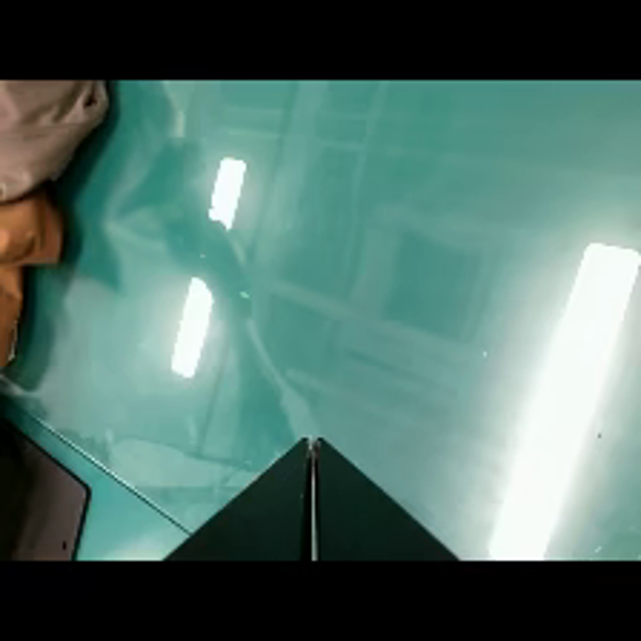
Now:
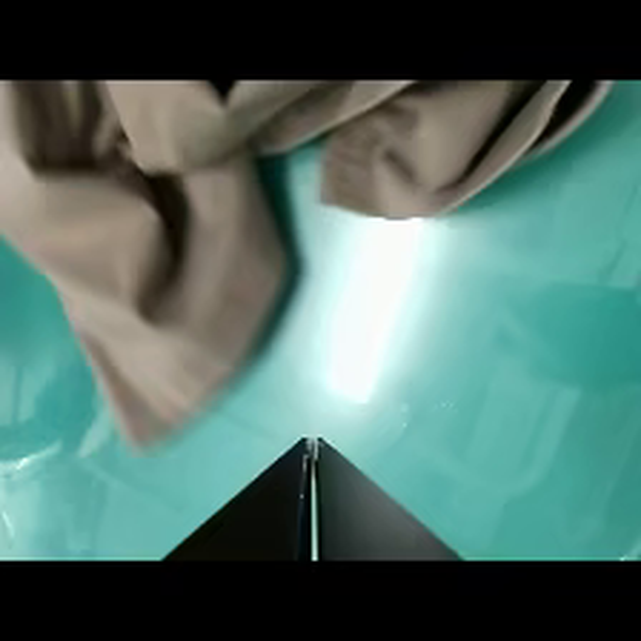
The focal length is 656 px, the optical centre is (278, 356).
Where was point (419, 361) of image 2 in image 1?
out of view
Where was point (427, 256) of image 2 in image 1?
out of view
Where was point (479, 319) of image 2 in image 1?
out of view
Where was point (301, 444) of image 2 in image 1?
on the gripper
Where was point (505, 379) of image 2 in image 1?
out of view
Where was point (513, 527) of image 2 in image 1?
out of view
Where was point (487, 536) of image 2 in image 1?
out of view
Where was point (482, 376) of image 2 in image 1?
out of view
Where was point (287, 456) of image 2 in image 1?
on the gripper
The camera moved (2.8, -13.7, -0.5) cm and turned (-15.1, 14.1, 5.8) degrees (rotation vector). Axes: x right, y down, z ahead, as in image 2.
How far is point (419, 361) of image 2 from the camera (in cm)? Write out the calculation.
Same point in image 1: out of view, so can't triangulate
Estimated depth ~ 27.3 cm
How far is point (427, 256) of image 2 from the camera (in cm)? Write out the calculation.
Same point in image 1: out of view, so can't triangulate
Estimated depth ~ 26.3 cm
